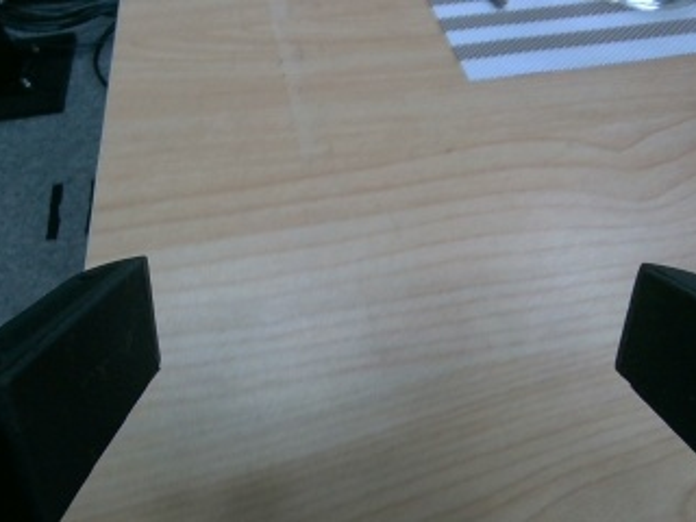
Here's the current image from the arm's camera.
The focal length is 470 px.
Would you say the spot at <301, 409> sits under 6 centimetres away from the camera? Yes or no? No
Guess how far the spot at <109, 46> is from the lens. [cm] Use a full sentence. Measured from the camera, the spot at <109, 46> is 126.3 centimetres away.
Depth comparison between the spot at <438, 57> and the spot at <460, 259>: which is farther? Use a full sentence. Of the spot at <438, 57> and the spot at <460, 259>, the one farther from the camera is the spot at <438, 57>.
